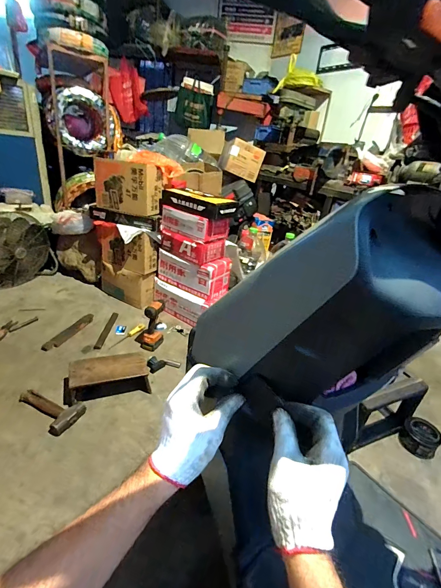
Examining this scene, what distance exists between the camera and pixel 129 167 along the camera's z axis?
152.8cm

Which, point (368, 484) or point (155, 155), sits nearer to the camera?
point (368, 484)

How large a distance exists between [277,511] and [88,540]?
0.629 ft

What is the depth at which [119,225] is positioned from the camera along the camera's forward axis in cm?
172.6

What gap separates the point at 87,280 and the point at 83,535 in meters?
1.955

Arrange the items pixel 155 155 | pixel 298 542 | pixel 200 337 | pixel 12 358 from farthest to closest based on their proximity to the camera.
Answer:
1. pixel 155 155
2. pixel 12 358
3. pixel 200 337
4. pixel 298 542

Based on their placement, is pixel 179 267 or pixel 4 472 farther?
pixel 179 267

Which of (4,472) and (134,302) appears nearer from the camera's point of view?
(4,472)

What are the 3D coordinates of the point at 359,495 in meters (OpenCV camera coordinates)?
(0.306, 0.443, 0.636)

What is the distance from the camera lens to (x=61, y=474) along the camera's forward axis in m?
0.952

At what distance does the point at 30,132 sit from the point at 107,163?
3.355ft

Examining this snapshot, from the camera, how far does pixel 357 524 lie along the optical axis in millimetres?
588

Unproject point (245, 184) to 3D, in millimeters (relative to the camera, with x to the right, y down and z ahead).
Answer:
(215, -923, 2445)

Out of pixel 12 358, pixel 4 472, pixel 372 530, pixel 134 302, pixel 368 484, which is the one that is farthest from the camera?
pixel 134 302

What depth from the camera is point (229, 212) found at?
4.957 feet

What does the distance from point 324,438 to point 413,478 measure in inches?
44.42

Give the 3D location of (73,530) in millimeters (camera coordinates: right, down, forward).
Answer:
(-152, 243, 298)

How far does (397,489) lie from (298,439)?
1.093 meters

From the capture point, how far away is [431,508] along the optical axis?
1069 mm

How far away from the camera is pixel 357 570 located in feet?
1.715

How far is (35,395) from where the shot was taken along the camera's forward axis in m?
1.154

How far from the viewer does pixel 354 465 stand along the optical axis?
0.696 m

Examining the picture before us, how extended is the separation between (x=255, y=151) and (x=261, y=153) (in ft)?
0.195
